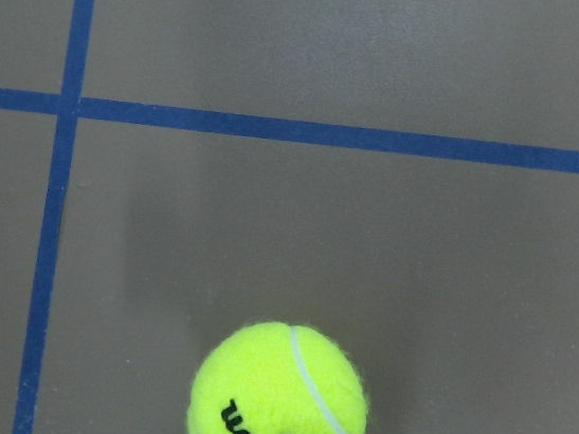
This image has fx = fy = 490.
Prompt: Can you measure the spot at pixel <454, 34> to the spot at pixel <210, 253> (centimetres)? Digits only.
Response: 15.4

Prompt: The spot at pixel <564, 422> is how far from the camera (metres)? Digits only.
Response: 0.224

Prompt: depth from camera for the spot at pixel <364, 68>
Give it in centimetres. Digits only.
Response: 23.1

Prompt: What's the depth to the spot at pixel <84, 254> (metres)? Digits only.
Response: 0.233

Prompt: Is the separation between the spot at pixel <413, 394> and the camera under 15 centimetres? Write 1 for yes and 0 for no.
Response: 0

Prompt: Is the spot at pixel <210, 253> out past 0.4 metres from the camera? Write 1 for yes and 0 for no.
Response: 0

